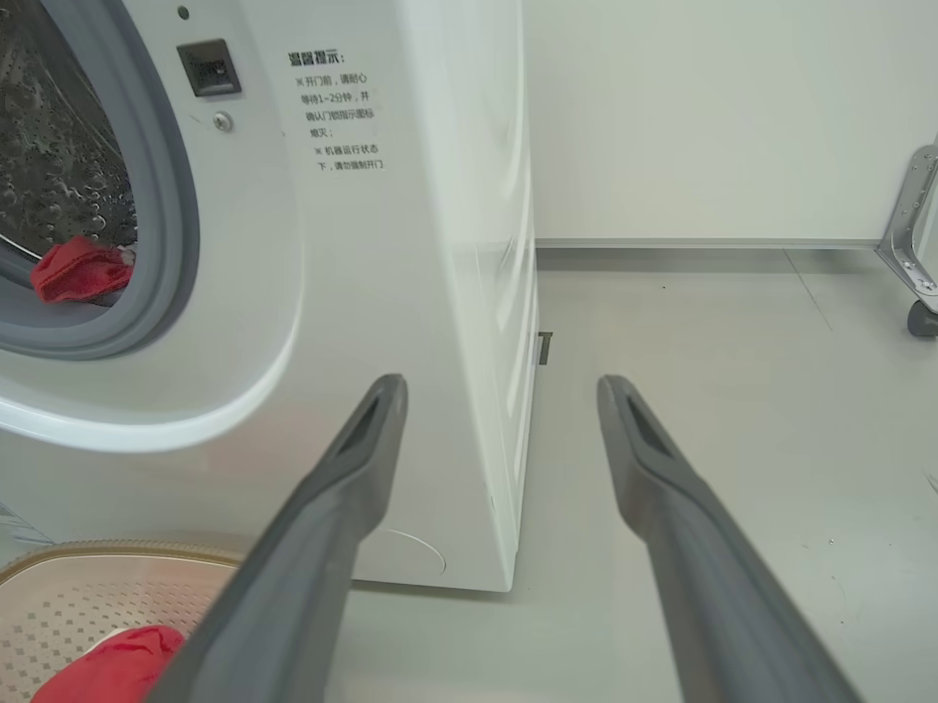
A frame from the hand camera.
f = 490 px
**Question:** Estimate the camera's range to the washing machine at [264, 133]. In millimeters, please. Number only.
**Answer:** 204

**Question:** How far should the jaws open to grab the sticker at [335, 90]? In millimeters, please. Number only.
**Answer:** 29

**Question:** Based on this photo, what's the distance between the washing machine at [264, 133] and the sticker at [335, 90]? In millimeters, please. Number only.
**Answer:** 48

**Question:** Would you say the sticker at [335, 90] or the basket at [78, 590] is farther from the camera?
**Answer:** basket

